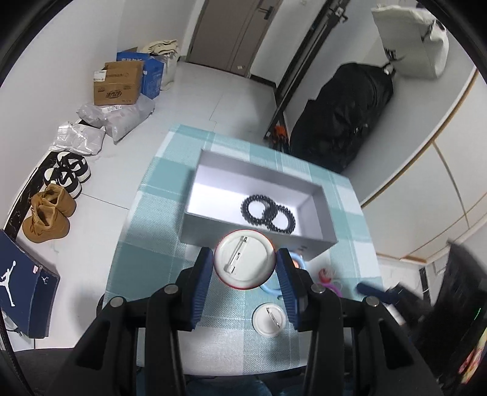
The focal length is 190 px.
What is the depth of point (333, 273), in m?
0.255
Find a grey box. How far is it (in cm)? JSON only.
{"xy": [223, 225], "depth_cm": 17.2}
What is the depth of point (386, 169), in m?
0.400
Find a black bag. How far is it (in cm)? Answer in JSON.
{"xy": [344, 116], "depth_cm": 42.4}
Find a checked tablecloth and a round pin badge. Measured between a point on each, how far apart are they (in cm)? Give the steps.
Checked tablecloth: at (152, 259), depth ≈ 18.1 cm
Round pin badge: at (244, 259), depth ≈ 11.9 cm
Offset across the image ≈ 10.2 cm
Depth offset = 18.1 - 11.9 = 6.2 cm
Distance = sqrt(offset across the image^2 + depth offset^2) = sqrt(10.2^2 + 6.2^2) = 11.9 cm
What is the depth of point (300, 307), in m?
0.069
